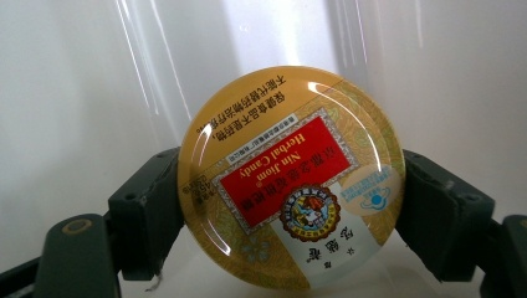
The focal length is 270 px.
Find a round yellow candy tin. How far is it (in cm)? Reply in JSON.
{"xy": [291, 169], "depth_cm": 7.9}
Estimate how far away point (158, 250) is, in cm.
7.1
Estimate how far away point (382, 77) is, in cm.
18.2
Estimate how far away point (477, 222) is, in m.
0.06
